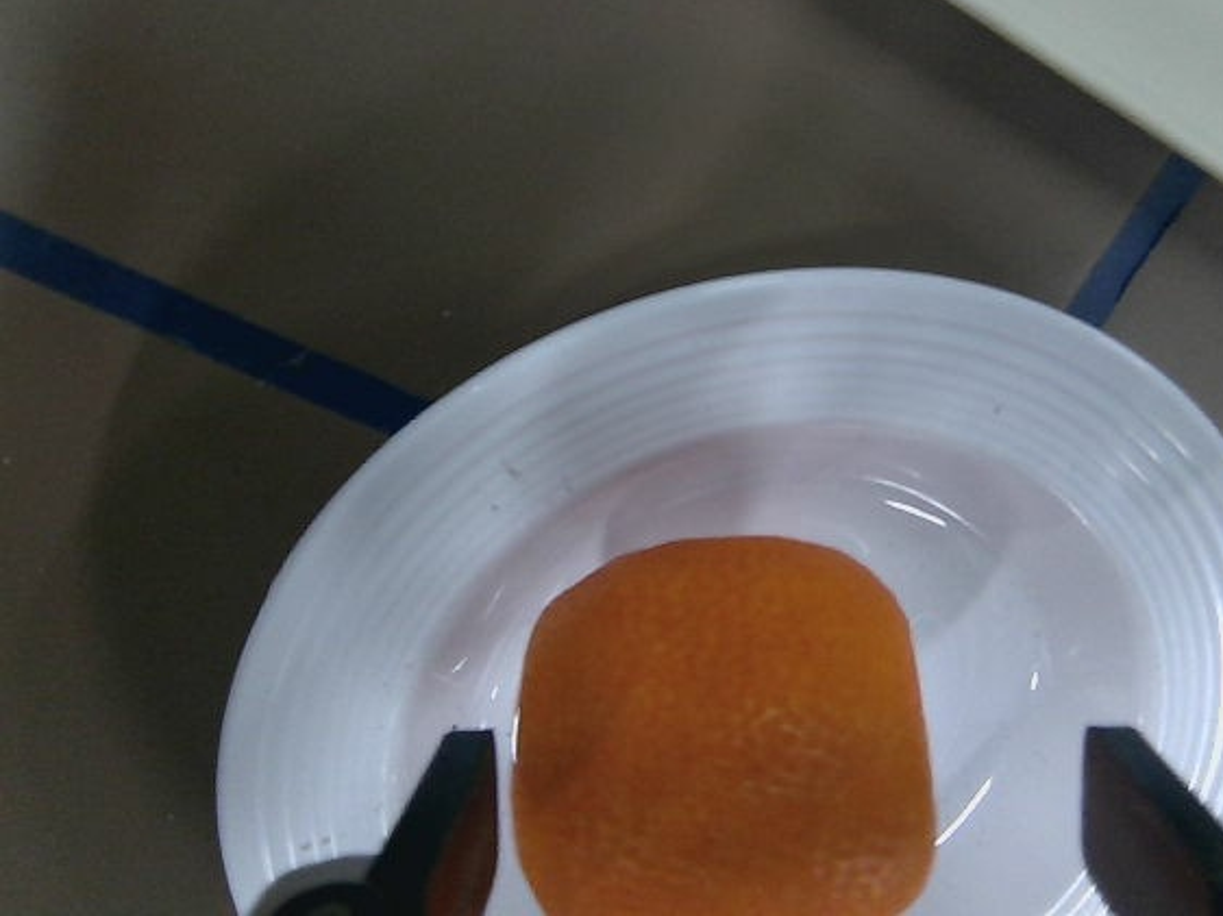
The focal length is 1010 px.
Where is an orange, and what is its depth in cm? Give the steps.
Pixel: (723, 740)
Edge pixels: (519, 726), (923, 726)
Span in pixels = 923 - 519 = 404 px
Physical span: about 6.6 cm
Depth = focal length * physical span / span in pixels = 1010 * 6.6 / 404 = 16.5 cm
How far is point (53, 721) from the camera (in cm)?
21.0
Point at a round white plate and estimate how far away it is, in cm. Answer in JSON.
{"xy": [1060, 523], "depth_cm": 20.7}
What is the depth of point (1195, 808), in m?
0.122
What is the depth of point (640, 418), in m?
0.177
